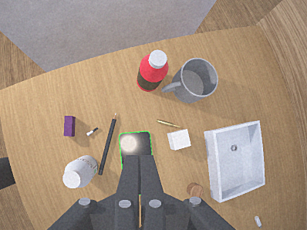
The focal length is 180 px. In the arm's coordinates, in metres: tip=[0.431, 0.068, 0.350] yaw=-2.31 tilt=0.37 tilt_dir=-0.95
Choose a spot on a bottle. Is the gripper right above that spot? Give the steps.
Bottle: pixel (80, 171)
Spot straight below the gripper: (128, 142)
Error right in the image ≈ -0.084 m
Error up in the image ≈ -0.048 m
Image right, in the arm's axes = (cos(yaw), sin(yaw)) = (cos(-2.31), sin(-2.31)) = (-0.674, -0.739)
Image up, in the arm's axes = (-sin(yaw), cos(yaw)) = (0.739, -0.674)
Move = error right × image right + error up × image up = -0.084 × (-0.674, -0.739) + (-0.048) × (0.739, -0.674) = (0.021, 0.094) m
New position = tip + move = (0.431, 0.068) + (0.021, 0.094) = (0.452, 0.162) m
Distance to move = √(0.021² + 0.094²) = 0.096 m
Lined up (within 0.02 m)? 0.096 ≥ 0.02, so no
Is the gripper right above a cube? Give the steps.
Cube: pixel (179, 139)
Spot straight below the gripper: (128, 142)
Error right in the image ≈ 0.108 m
Error up in the image ≈ 0.005 m
Image right, in the arm's axes = (cos(yaw), sin(yaw)) = (cos(-2.31), sin(-2.31)) = (-0.674, -0.739)
Image up, in the arm's axes = (-sin(yaw), cos(yaw)) = (0.739, -0.674)
Move = error right × image right + error up × image up = 0.108 × (-0.674, -0.739) + 0.005 × (0.739, -0.674) = (-0.069, -0.083) m
New position = tip + move = (0.431, 0.068) + (-0.069, -0.083) = (0.362, -0.015) m
Distance to move = √((-0.069)² + (-0.083)²) = 0.108 m
Lined up (within 0.02 m)? 0.108 ≥ 0.02, so no
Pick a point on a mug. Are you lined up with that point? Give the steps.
Mug: pixel (194, 80)
Spot straight below the gripper: (128, 142)
Error right in the image ≈ 0.164 m
Error up in the image ≈ 0.147 m
Image right, in the arm's axes = (cos(yaw), sin(yaw)) = (cos(-2.31), sin(-2.31)) = (-0.674, -0.739)
Image up, in the arm's axes = (-sin(yaw), cos(yaw)) = (0.739, -0.674)
Move = error right × image right + error up × image up = 0.164 × (-0.674, -0.739) + 0.147 × (0.739, -0.674) = (-0.002, -0.220) m
New position = tip + move = (0.431, 0.068) + (-0.002, -0.220) = (0.429, -0.152) m
Distance to move = √((-0.002)² + (-0.220)²) = 0.220 m
Lined up (within 0.02 m)? 0.220 ≥ 0.02, so no
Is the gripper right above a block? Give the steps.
Block: pixel (69, 126)
Spot straight below the gripper: (128, 142)
Error right in the image ≈ -0.129 m
Error up in the image ≈ 0.033 m
Image right, in the arm's axes = (cos(yaw), sin(yaw)) = (cos(-2.31), sin(-2.31)) = (-0.674, -0.739)
Image up, in the arm's axes = (-sin(yaw), cos(yaw)) = (0.739, -0.674)
Move = error right × image right + error up × image up = -0.129 × (-0.674, -0.739) + 0.033 × (0.739, -0.674) = (0.111, 0.073) m
New position = tip + move = (0.431, 0.068) + (0.111, 0.073) = (0.542, 0.141) m
Distance to move = √(0.111² + 0.073²) = 0.133 m
Lined up (within 0.02 m)? 0.133 ≥ 0.02, so no
